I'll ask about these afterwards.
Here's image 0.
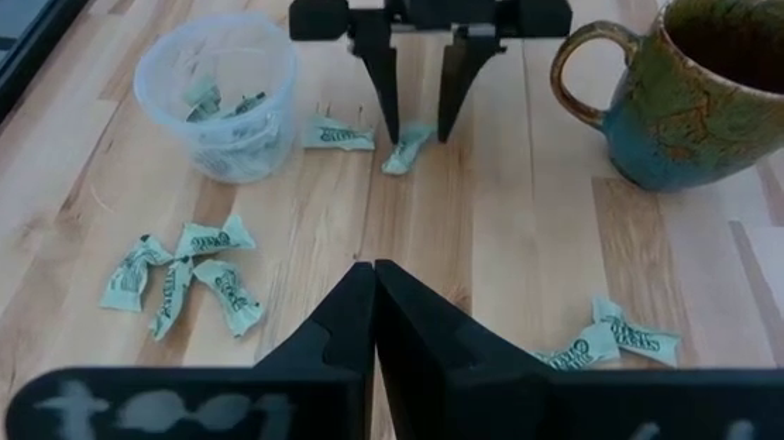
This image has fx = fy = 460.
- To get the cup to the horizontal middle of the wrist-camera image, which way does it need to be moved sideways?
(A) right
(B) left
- (A) right
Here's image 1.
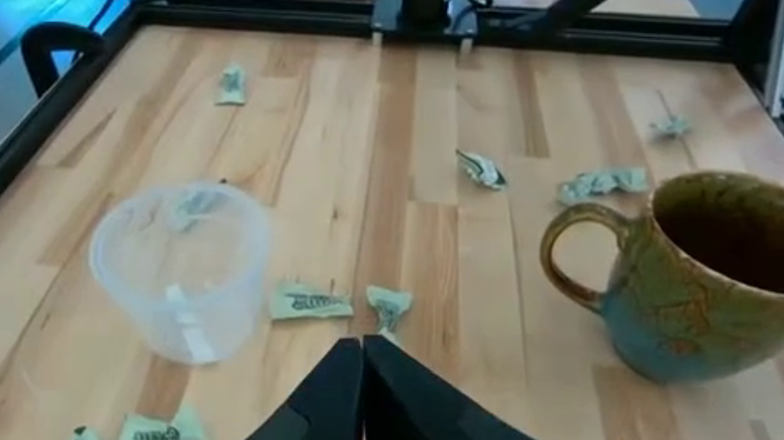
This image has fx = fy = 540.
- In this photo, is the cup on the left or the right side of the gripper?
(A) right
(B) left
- (B) left
